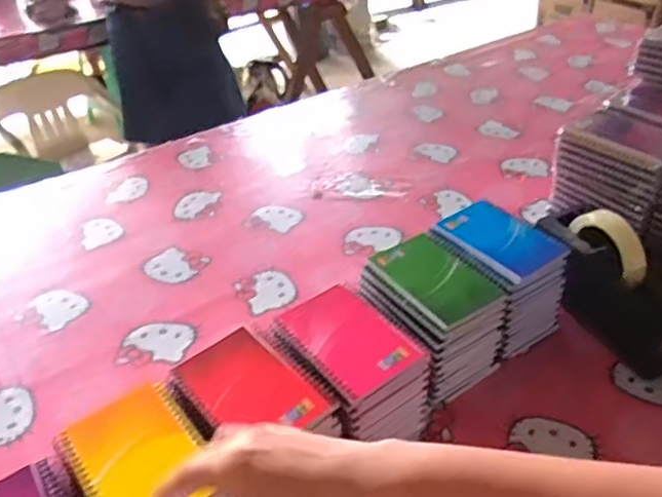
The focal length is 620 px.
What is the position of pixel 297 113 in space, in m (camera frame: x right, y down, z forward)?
(-0.068, -0.275, 1.268)

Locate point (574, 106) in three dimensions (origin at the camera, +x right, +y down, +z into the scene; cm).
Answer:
(48.6, -28.4, 121.0)

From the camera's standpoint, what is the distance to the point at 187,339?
735mm

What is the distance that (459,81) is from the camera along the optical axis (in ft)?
4.307

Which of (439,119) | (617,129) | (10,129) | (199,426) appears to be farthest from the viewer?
(10,129)

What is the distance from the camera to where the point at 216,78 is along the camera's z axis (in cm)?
187.5

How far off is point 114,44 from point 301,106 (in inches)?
30.49

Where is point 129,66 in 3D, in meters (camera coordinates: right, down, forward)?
(-0.568, -0.516, 1.797)

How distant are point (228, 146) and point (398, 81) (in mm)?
420

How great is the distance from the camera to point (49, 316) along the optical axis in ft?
2.569

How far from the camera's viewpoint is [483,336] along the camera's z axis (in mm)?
617

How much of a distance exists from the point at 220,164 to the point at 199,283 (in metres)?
0.326

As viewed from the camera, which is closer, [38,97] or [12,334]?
[12,334]

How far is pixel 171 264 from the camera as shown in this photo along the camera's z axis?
2.783 feet

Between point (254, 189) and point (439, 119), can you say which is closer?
point (254, 189)

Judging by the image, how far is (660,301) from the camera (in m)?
0.696

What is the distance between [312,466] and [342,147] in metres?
0.802

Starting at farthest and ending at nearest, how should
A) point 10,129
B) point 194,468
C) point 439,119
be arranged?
point 10,129, point 439,119, point 194,468

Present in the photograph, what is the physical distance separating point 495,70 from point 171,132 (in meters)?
1.002

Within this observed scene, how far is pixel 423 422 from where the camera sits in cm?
61.2

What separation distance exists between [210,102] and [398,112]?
84.4 centimetres

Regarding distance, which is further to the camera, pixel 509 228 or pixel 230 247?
pixel 230 247

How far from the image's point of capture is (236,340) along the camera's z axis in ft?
1.888
